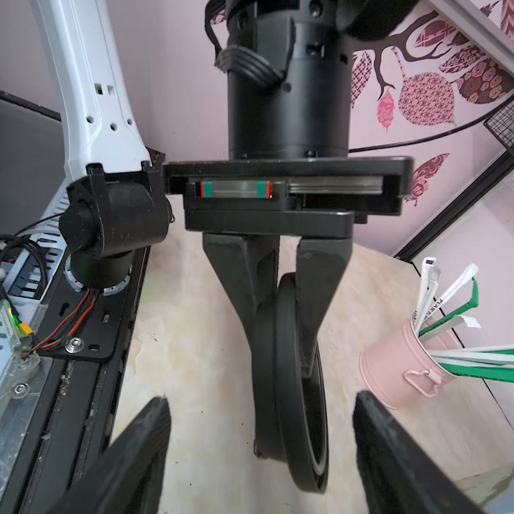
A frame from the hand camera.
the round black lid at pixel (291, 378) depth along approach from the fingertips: 0.6 inches
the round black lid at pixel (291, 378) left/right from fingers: Right 0.5 inches
